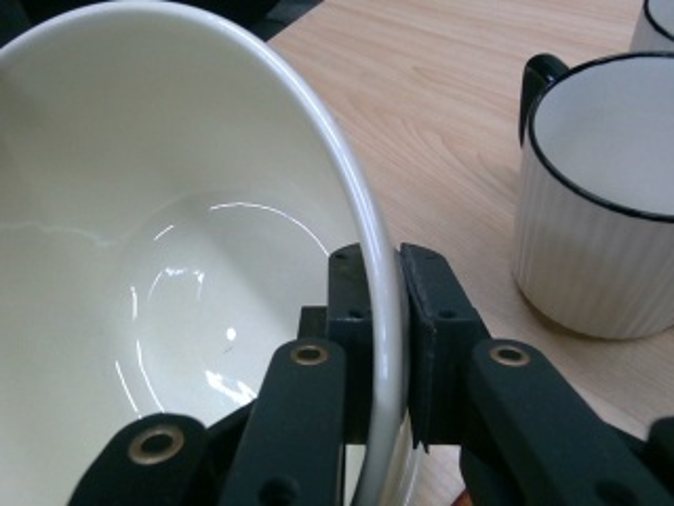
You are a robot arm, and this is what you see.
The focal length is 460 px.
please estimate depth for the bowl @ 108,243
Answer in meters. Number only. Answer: 0.175
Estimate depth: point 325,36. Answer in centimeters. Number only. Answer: 43.0
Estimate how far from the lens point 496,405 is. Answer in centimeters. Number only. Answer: 6.0
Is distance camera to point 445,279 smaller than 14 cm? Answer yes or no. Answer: Yes
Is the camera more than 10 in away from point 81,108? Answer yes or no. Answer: No
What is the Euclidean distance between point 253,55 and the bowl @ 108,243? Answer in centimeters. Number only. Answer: 11.4
